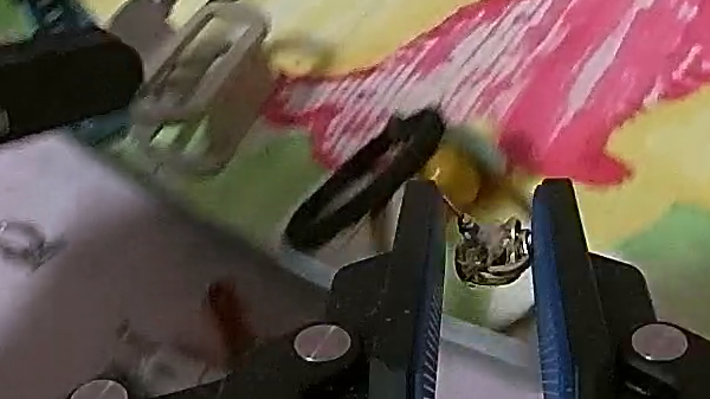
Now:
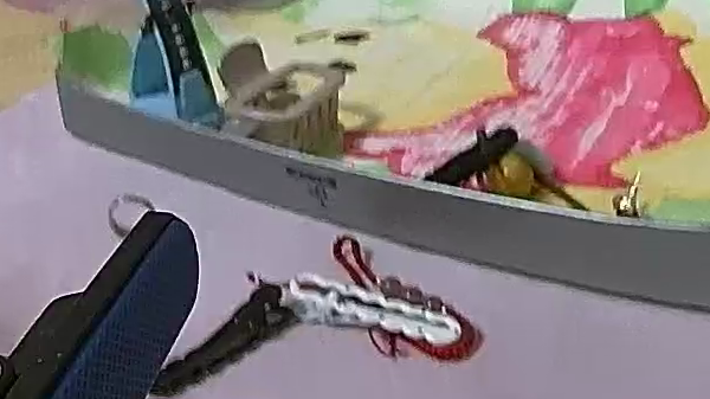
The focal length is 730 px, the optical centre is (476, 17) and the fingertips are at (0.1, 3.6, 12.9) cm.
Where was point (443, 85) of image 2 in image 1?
out of view
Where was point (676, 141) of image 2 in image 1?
out of view
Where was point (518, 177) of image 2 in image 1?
[456, 180]
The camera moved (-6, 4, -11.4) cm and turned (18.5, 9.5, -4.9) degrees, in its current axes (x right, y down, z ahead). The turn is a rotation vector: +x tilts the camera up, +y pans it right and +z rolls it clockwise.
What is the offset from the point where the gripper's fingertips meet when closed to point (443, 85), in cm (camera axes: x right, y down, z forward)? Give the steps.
Same point in image 1: out of view, so can't triangulate
Depth ≈ 39.8 cm
Right of the camera = (x − centre x) × depth / focal length = (443 − 476) × 39.8 / 730 = -1.8 cm
Down from the camera = (y − centre y) × depth / focal length = (85 − 17) × 39.8 / 730 = 3.7 cm
From the fingertips = (right, down, depth) − fingertips = (-1.8, 3.7, 39.8) − (0.1, 3.6, 12.9) = (-1.9, 0.1, 26.9) cm
Between the fingers? no
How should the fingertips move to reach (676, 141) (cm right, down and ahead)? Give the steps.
Same point in image 1: out of view, so can't triangulate
Depth ≈ 33.1 cm
Right of the camera ≈ 9.4 cm
Down from the camera ≈ 5.8 cm
From the fingertips = (right, down, depth) − fingertips = (9.4, 5.8, 33.1) − (0.1, 3.6, 12.9) = (9.3, 2.2, 20.2) cm
Between the fingers? no
